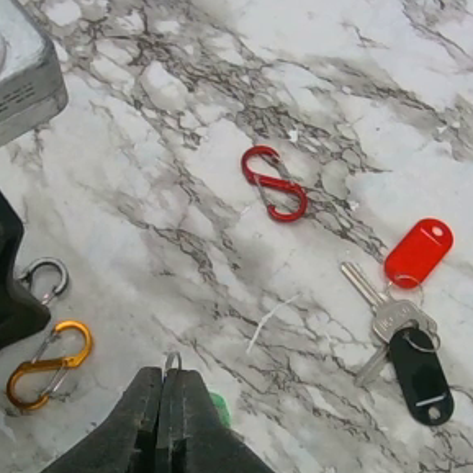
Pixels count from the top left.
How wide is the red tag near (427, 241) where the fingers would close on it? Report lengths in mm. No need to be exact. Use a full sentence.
Edge to edge, the red tag near (427, 241) spans 21 millimeters.
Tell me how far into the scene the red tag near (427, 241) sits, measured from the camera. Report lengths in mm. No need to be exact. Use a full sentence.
Measured from the camera, the red tag near (427, 241) is 340 millimeters away.
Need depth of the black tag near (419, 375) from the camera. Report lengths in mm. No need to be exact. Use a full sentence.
From the viewpoint of this photo, the black tag near (419, 375) is 310 millimeters away.
